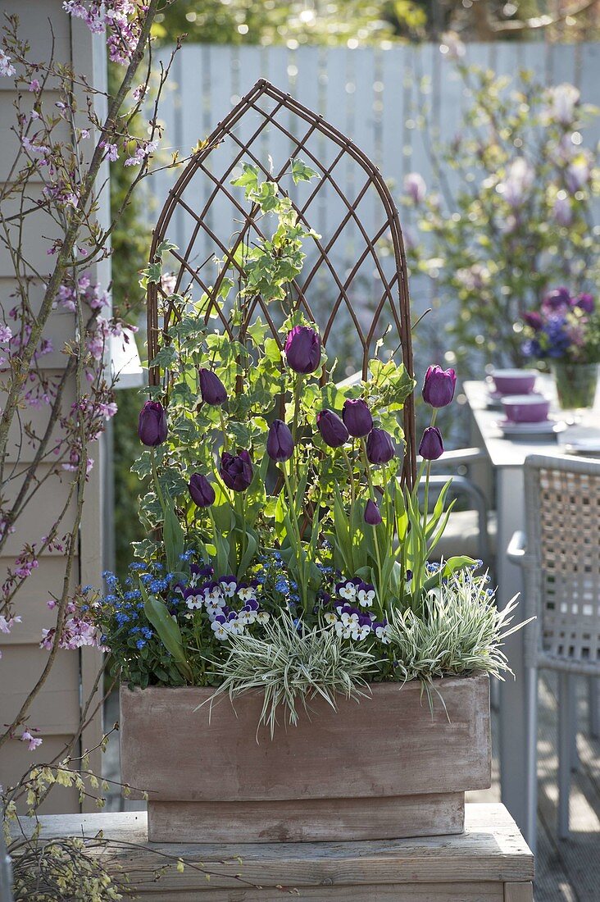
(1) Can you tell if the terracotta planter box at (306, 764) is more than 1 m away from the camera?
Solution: yes
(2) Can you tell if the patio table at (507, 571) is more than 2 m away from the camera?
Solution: yes
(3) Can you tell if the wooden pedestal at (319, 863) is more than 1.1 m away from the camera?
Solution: yes
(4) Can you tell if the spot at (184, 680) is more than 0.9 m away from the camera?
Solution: yes
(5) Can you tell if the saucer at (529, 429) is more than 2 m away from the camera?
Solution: yes
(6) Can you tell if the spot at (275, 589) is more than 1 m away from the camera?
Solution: yes
